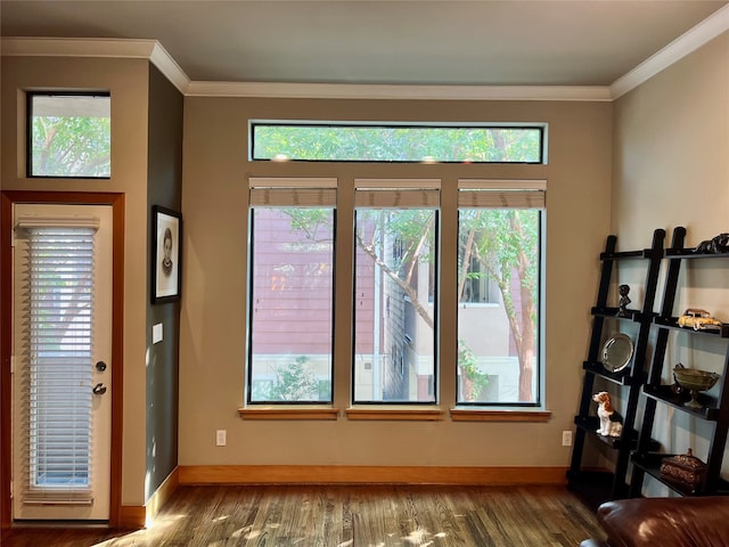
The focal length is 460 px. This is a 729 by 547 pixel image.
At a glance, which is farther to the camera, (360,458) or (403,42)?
(360,458)

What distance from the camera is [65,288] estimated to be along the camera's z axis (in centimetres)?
277

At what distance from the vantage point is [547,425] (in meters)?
3.44

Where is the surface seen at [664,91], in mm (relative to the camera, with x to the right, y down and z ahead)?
(1876, -1135, 2869)

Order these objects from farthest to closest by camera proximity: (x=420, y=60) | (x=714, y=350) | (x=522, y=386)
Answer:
(x=522, y=386) → (x=420, y=60) → (x=714, y=350)

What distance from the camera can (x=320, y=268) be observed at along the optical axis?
349 cm

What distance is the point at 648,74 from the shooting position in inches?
118

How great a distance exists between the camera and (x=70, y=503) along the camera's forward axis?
278cm

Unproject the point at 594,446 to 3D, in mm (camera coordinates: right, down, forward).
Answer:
(1739, 1307, 3479)

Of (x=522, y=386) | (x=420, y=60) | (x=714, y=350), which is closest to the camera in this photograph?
(x=714, y=350)

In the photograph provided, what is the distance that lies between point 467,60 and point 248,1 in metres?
1.40

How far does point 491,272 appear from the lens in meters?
3.51

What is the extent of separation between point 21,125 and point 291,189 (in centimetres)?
169

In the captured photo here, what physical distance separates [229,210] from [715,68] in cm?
310

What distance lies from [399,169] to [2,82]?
256 centimetres

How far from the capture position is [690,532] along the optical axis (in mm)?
1657

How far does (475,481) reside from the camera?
3.41 meters

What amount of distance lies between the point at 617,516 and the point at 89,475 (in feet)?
9.35

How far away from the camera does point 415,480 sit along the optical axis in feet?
11.2

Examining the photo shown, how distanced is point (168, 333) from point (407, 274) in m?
1.77

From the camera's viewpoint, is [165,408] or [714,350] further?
[165,408]

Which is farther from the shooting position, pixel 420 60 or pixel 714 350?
pixel 420 60

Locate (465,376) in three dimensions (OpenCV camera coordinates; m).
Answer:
(0.77, 0.79, 3.50)
